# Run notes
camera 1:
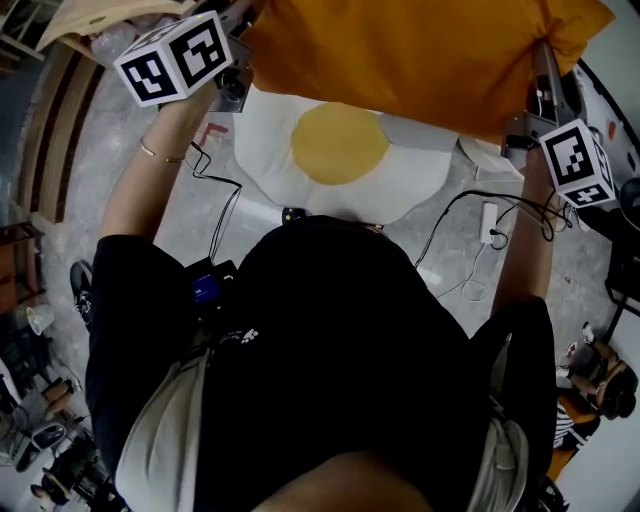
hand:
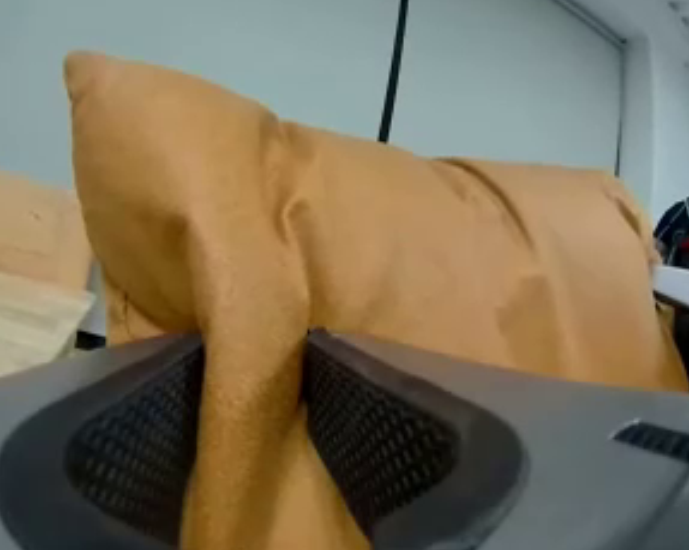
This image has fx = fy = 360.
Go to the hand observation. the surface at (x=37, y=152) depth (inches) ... 35
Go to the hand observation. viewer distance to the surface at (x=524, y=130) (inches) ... 66
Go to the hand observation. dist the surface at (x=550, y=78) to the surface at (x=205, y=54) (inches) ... 69
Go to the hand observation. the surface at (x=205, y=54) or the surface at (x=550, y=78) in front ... surface at (x=205, y=54)
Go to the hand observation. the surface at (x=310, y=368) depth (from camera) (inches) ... 4
